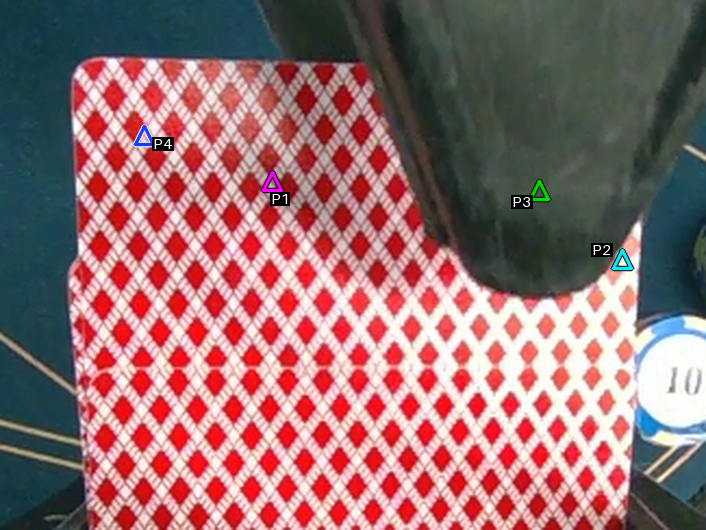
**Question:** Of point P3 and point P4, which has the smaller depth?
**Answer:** point P3

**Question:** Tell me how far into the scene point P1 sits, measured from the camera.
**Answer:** 104mm

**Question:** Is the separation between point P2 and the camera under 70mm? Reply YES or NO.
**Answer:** NO

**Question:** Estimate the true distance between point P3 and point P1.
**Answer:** 40mm

